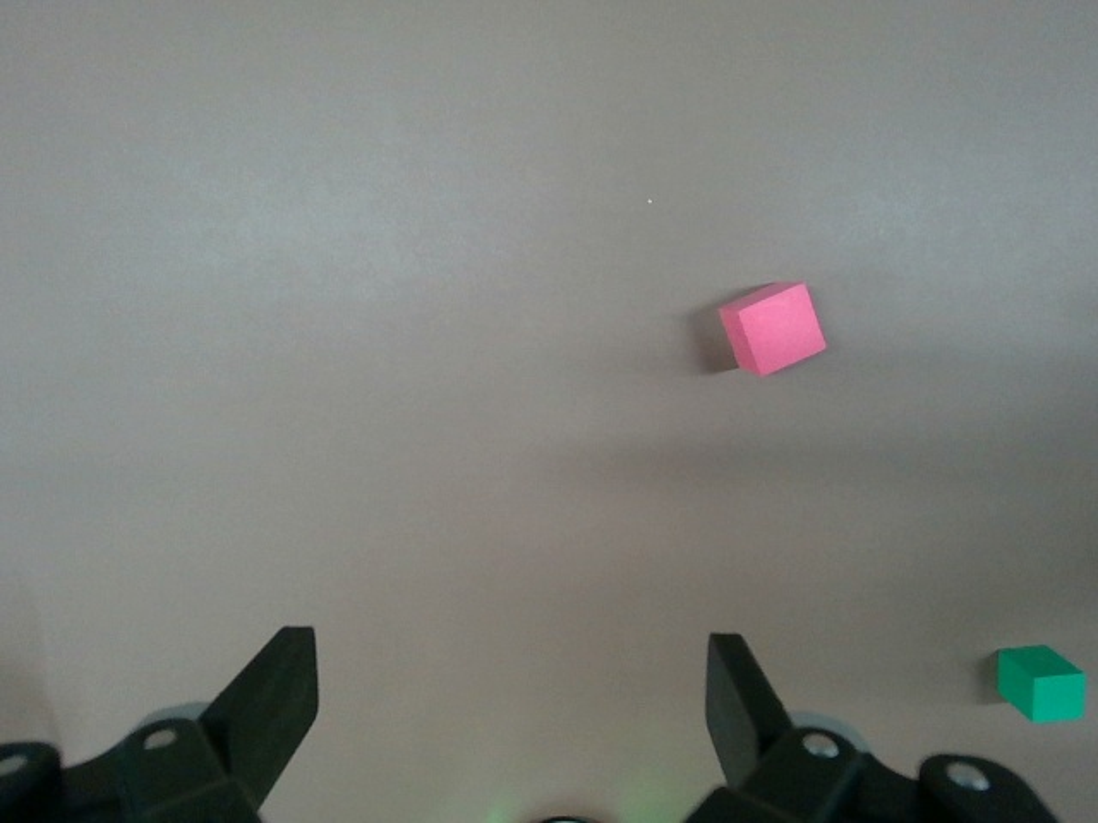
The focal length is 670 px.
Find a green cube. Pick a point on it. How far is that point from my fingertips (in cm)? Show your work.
Where the fingertips would meet: pixel (512, 670), depth ~ 16.4 cm
Green cube: pixel (1042, 684), depth ~ 63.2 cm
Forward = object depth - fingertip depth = 63.2 - 16.4 = 46.8 cm
Right of the fingertips ~ 47.8 cm
Down from the fingertips ~ 19.3 cm
Distance = sqrt(forward**2 + right**2 + down**2) = sqrt(46.8**2 + 47.8**2 + 19.3**2) = 69.6 cm
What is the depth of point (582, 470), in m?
0.629
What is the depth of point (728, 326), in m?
0.586
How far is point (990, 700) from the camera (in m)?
0.690
